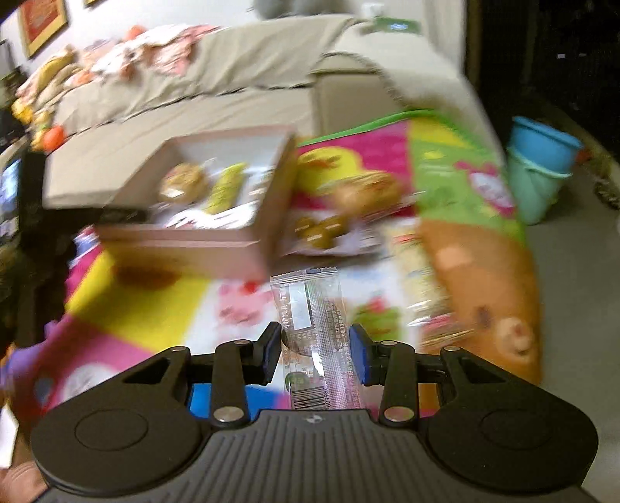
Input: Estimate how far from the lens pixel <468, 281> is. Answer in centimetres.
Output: 23.6
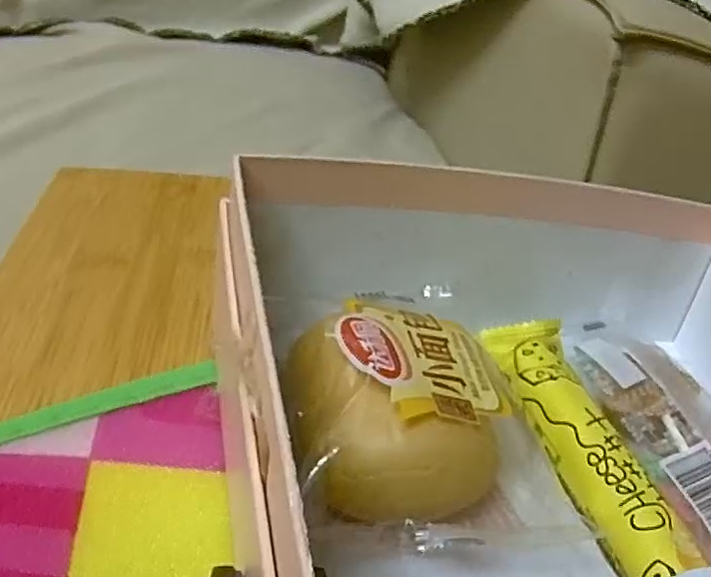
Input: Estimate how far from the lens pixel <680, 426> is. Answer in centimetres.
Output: 22.6
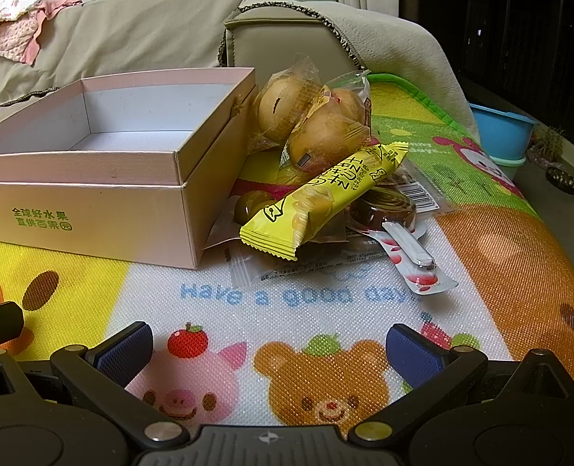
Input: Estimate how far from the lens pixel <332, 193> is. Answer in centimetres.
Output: 17.7
